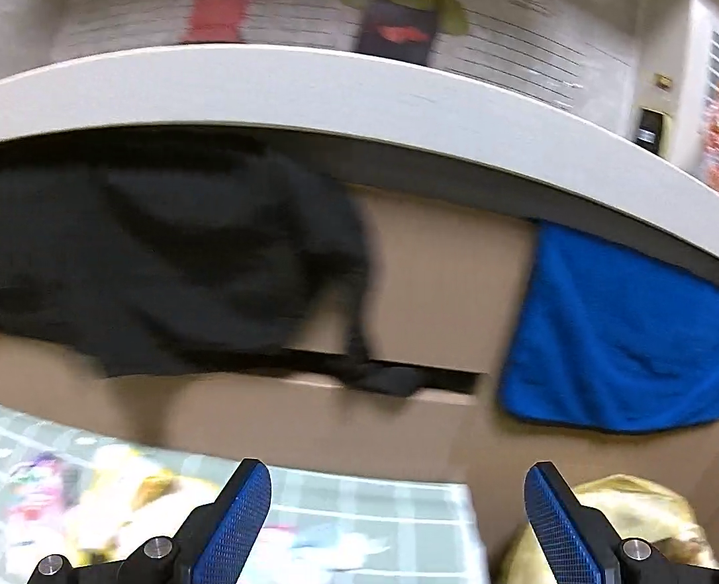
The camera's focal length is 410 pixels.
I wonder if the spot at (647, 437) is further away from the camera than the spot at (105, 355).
Yes.

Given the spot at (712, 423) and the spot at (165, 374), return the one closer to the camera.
spot at (165, 374)

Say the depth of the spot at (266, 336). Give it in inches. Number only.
11.4

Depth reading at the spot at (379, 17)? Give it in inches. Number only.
27.5

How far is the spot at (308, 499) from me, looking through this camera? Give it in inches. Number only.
12.1

